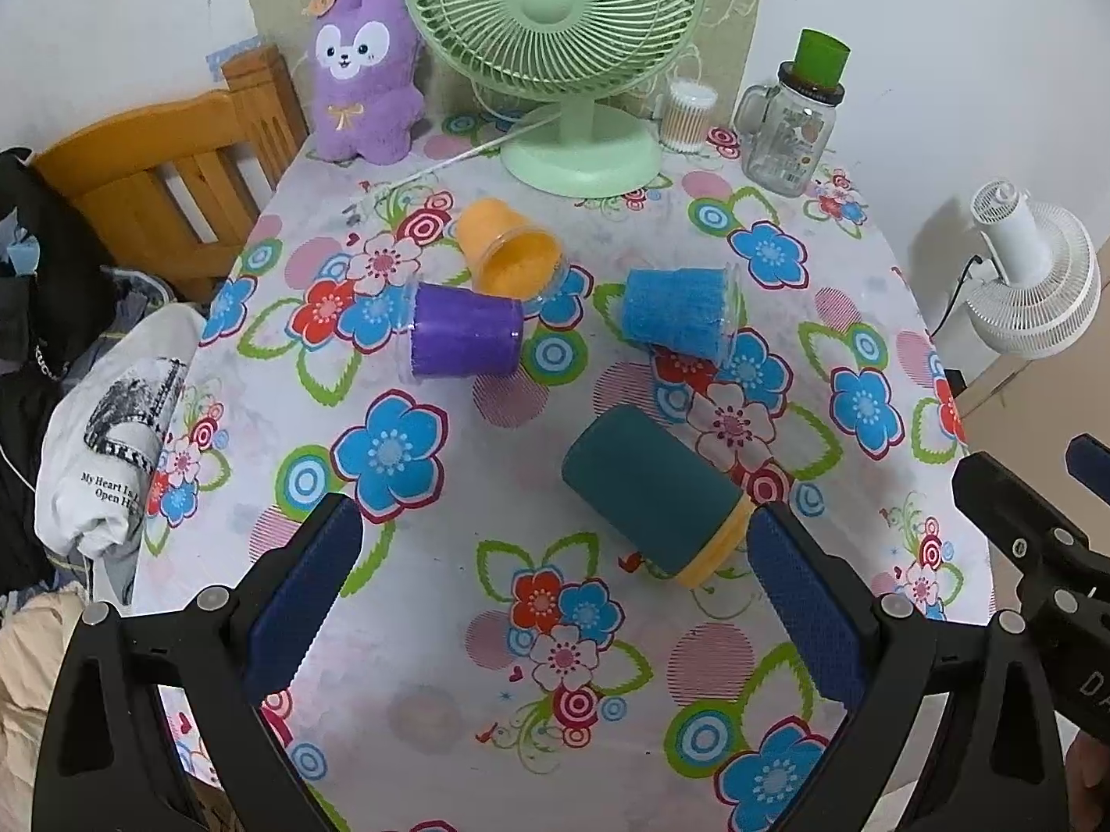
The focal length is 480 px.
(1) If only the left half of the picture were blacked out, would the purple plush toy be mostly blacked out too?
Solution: yes
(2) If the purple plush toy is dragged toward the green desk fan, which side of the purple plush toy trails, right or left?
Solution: left
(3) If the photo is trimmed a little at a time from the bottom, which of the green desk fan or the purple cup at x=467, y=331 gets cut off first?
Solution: the purple cup
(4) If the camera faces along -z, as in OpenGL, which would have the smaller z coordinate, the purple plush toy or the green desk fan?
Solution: the purple plush toy
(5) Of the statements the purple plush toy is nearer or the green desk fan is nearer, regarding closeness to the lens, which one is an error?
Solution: the purple plush toy is nearer
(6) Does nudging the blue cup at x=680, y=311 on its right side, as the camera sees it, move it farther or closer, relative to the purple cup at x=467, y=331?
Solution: closer
